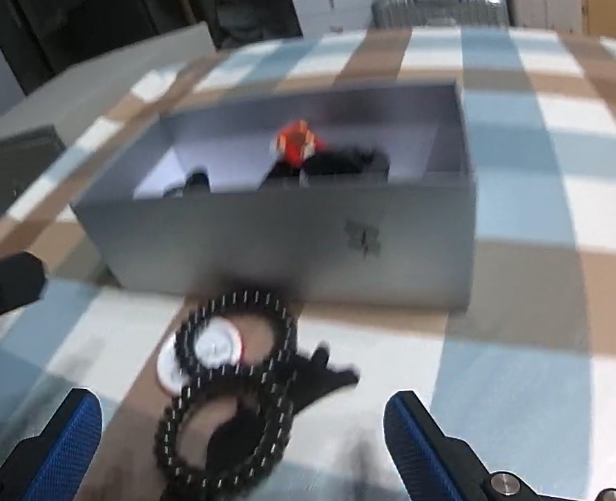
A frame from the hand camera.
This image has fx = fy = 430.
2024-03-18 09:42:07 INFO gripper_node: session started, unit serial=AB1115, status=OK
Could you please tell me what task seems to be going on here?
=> Sorting small items into a box
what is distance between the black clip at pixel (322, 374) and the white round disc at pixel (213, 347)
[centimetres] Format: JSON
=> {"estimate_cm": 5.4}
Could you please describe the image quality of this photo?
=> The photo is rather soft and blurry, though the main objects can still be made out.
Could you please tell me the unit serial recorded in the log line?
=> The unit serial recorded in the log line is AB1115.
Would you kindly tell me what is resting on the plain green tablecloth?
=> The tablecloth is actually checked in blue, brown and white.
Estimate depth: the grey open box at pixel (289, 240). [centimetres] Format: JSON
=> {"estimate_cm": 16.6}
